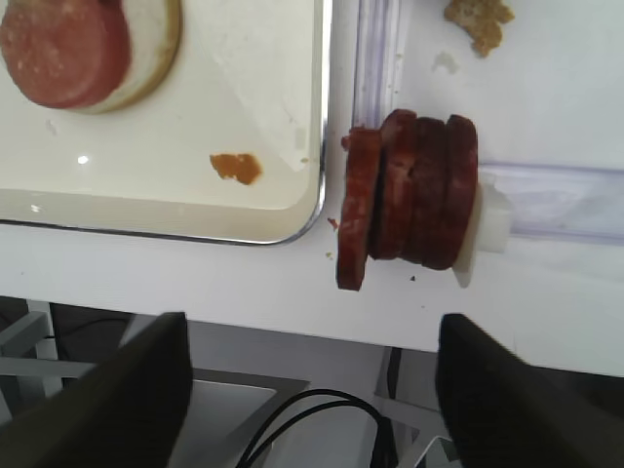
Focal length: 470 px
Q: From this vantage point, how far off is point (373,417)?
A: about 43.1 cm
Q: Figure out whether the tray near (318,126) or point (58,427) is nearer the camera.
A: point (58,427)
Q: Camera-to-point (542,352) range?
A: about 24.2 cm
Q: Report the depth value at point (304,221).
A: about 22.3 cm
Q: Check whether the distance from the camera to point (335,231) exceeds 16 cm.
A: yes
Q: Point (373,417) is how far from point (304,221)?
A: about 27.9 cm
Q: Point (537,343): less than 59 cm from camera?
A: yes
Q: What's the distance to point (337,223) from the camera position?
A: about 24.0 cm
